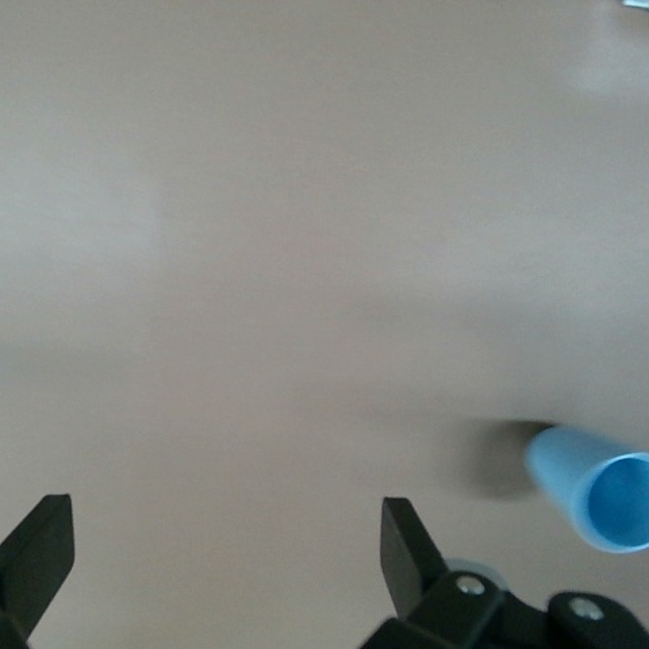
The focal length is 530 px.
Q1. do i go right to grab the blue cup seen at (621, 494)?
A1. yep

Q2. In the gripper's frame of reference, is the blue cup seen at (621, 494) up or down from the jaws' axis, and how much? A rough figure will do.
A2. 10 centimeters down

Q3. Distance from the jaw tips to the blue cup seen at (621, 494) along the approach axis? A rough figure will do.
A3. 26 centimeters

